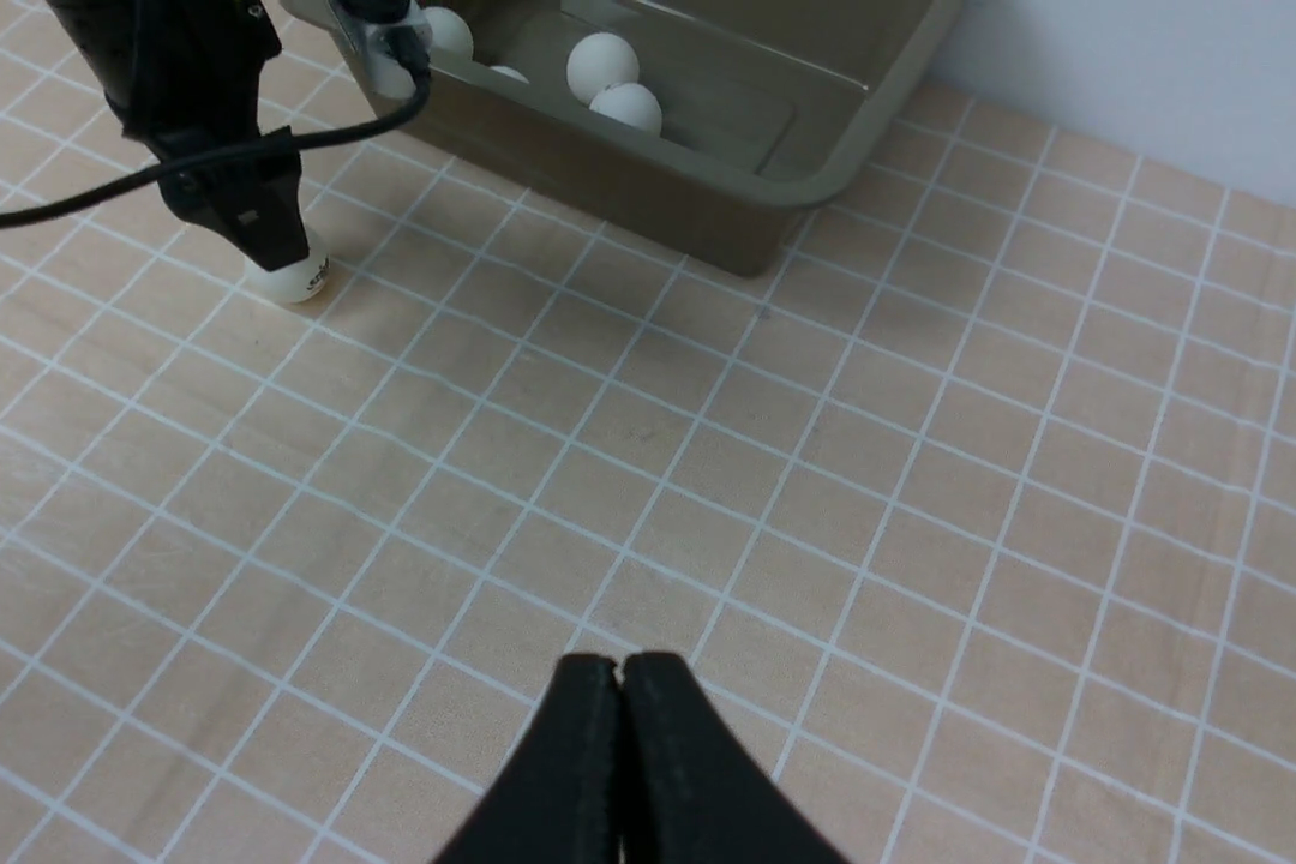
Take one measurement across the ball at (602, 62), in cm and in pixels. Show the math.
True size ≈ 3.9 cm
Endpoints: (568, 80), (631, 48)
Size in pixels = √((631 - 568)² + (80 - 48)²) = 71 px
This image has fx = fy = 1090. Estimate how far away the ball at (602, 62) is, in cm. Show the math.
Distance from the camera = focal length × true size / size in pixels = 1090 × 3.9 / 71 = 59.9 cm
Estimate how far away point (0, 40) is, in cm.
64.5
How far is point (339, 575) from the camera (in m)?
0.47
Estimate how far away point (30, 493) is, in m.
0.49
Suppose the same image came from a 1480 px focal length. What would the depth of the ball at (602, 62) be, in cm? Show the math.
Distance from the camera = focal length × true size / size in pixels = 1480 × 3.9 / 71 = 81.3 cm
